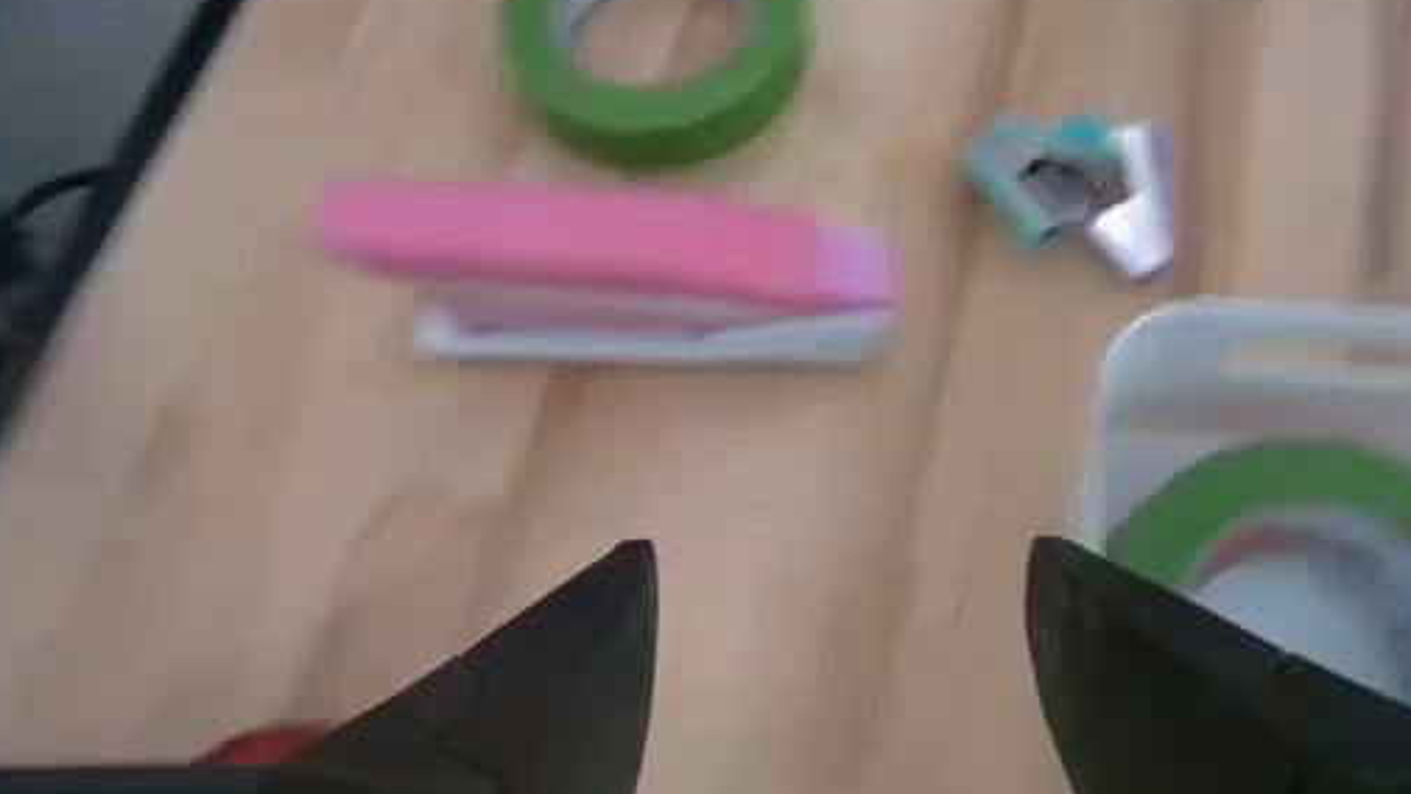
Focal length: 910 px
<question>If this photo were rotated a quarter turn clockwise, would the green tape roll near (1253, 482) end up above or below the pink stapler?</question>
<answer>Below.</answer>
<question>If you cut the picture in two and binned the half with the green tape roll, which half, left or right, did you bin?</question>
<answer>Right.</answer>
<question>A scan reads the image's pixels row by row starting from the bottom. Which does it reach first, the pink stapler or the green tape roll?</question>
<answer>The green tape roll.</answer>
<question>Which of the green tape roll or the pink stapler has the larger y coordinate if y increases upward in the image?</question>
<answer>The pink stapler.</answer>
